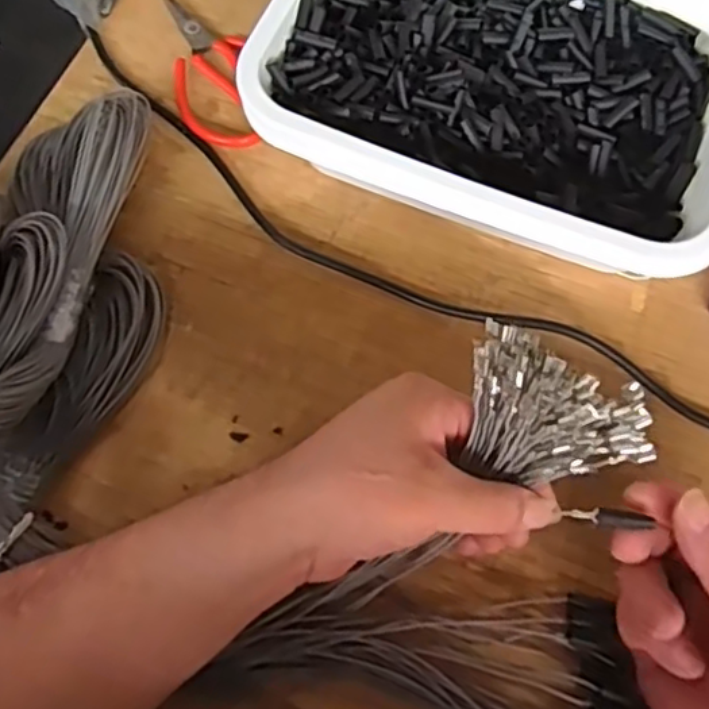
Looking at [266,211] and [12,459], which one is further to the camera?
[266,211]

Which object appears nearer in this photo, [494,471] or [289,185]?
[494,471]

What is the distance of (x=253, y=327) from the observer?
0.485m

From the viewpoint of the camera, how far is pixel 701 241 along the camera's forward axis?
410 millimetres

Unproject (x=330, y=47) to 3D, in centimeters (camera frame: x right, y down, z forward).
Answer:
(-1.5, -19.0, 46.0)

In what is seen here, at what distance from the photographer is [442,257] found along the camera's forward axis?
0.496 metres

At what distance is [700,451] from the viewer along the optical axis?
0.455m

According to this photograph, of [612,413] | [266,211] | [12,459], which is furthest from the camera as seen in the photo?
[266,211]

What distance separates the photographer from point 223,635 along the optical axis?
382 mm

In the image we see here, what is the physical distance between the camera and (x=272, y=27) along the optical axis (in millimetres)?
448

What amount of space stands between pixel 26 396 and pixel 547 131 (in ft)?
1.107

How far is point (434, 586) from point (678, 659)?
4.84 inches

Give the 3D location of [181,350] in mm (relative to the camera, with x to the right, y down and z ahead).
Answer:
(-103, -6, 480)

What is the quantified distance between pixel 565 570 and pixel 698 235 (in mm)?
193

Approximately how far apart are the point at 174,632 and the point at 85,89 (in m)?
0.374

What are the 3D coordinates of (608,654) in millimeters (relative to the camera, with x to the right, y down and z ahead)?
(128, 146, 417)

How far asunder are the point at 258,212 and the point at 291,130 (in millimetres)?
71

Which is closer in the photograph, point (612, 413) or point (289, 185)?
point (612, 413)

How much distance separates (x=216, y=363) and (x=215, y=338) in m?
0.017

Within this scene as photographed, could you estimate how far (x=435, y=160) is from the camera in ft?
1.473

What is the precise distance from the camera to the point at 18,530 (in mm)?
407

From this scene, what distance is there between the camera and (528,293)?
0.486 m

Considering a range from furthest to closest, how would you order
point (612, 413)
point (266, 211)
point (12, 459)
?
point (266, 211) → point (12, 459) → point (612, 413)
